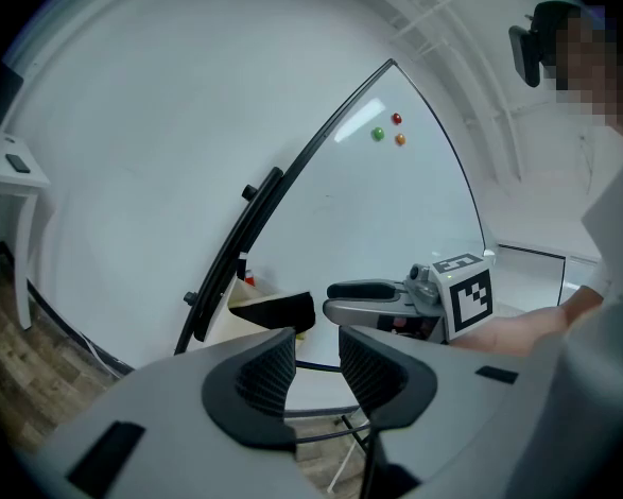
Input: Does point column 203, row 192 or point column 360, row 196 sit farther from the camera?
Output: point column 360, row 196
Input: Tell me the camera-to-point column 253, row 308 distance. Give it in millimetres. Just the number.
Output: 181
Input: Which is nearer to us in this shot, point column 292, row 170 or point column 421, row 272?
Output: point column 421, row 272
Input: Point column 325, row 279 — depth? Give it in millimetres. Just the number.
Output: 311
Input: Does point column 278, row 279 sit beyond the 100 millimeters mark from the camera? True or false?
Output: True
